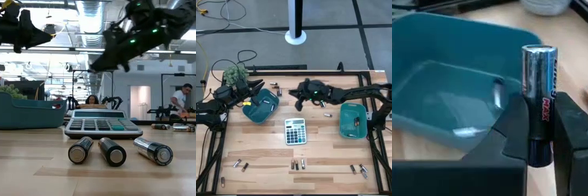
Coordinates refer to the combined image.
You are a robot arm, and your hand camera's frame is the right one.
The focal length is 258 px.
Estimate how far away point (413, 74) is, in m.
0.364
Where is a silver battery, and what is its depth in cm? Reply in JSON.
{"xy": [539, 102], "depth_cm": 9.6}
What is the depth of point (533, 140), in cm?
8.9
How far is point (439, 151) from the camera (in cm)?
28.1
